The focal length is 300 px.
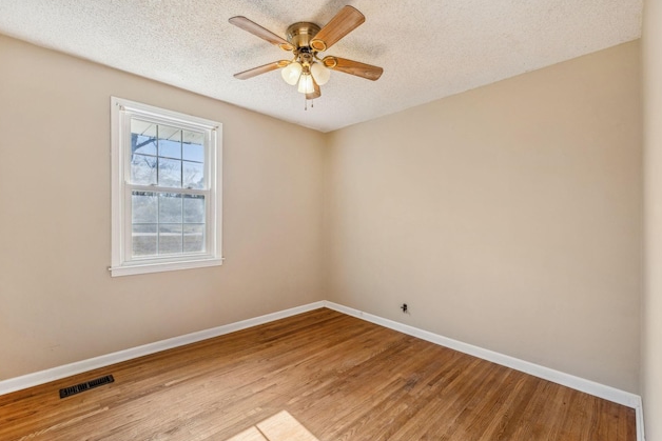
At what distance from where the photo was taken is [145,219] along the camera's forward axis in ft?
9.57

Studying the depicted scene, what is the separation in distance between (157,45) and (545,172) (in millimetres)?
3275

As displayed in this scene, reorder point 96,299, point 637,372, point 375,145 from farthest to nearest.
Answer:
1. point 375,145
2. point 96,299
3. point 637,372

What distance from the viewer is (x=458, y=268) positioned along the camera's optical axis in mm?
3065

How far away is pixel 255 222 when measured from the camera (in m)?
3.71

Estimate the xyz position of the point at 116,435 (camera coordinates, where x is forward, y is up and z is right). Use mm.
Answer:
(1821, -1325, -1321)

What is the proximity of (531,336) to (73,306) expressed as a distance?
3.93 meters

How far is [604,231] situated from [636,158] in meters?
0.54

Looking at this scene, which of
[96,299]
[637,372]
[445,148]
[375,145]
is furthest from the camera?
[375,145]

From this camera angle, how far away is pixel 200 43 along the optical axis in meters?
2.24

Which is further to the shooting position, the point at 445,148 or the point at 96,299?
the point at 445,148

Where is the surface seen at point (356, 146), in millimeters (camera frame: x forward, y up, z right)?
(4076, 1008, 354)

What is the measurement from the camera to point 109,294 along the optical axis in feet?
8.77

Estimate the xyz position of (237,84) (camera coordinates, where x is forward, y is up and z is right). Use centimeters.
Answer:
(291, 133, -91)

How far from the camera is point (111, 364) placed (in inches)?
104

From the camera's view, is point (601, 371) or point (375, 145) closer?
point (601, 371)

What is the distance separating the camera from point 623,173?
85.3 inches

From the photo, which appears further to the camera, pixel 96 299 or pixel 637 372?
pixel 96 299

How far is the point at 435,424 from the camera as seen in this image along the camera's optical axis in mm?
1959

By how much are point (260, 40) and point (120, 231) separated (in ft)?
6.79

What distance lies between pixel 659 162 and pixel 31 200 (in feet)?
12.8

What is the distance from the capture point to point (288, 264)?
13.3ft

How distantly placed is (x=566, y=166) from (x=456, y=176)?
0.90 metres
